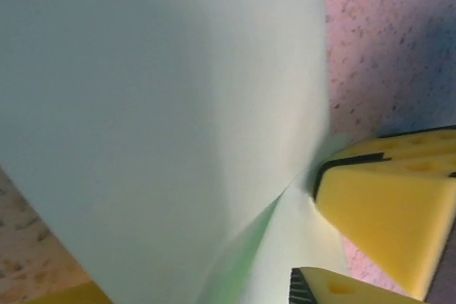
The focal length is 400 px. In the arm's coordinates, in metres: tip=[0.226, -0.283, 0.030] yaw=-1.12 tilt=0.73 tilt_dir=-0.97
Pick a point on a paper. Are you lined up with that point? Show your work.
Paper: at (120, 97)
Where the gripper would land, going straight down: (188, 251)
Offset right in the image: about -0.013 m
Offset up in the image: about 0.043 m
Image right, in the arm's axes = (cos(yaw), sin(yaw)) = (cos(-1.12), sin(-1.12)) = (0.436, -0.900)
Image up, in the arm's axes = (-sin(yaw), cos(yaw)) = (0.900, 0.436)
Move = offset right * image right + offset up * image up = -0.013 * (0.436, -0.900) + 0.043 * (0.900, 0.436) = (0.033, 0.030) m
New position = tip + move = (0.226, -0.283) + (0.033, 0.030) = (0.259, -0.253) m
Length of the move = sqrt(0.033^2 + 0.030^2) = 0.045 m
Lined up (within 0.02 m)? 0.045 >= 0.02, so no
